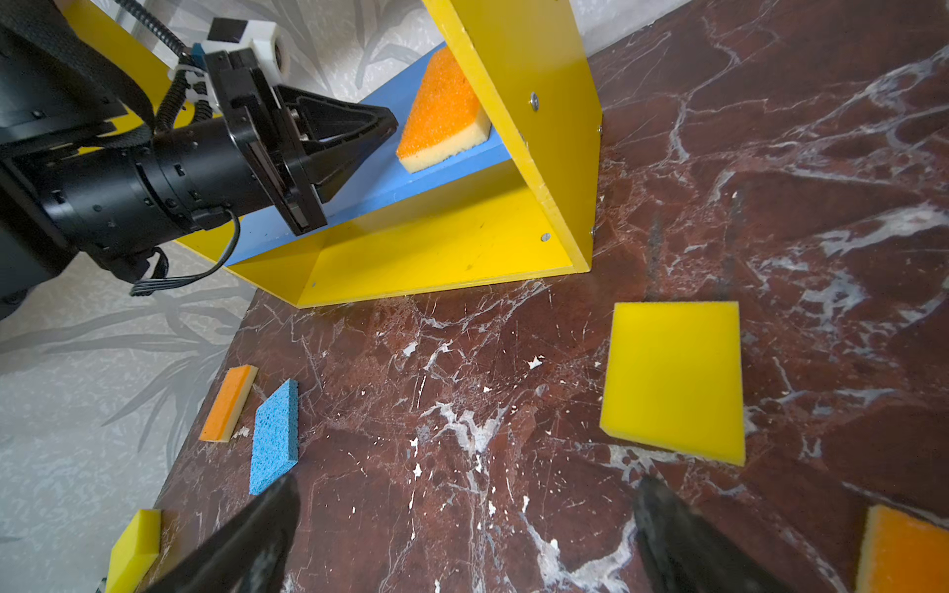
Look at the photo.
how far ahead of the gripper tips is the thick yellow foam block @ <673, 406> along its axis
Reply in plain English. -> 0.086 metres more.
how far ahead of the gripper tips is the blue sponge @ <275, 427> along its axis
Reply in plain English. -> 0.270 metres more.
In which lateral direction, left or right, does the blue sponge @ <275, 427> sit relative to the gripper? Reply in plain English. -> Confirmed: left.
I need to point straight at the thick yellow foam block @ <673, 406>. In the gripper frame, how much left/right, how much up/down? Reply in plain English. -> Move the gripper 0.127 metres right and 0.054 metres down.
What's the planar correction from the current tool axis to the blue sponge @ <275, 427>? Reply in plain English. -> In the gripper frame, pointing the fingers straight at the blue sponge @ <275, 427> calls for a shift of 0.248 metres left and 0.258 metres down.
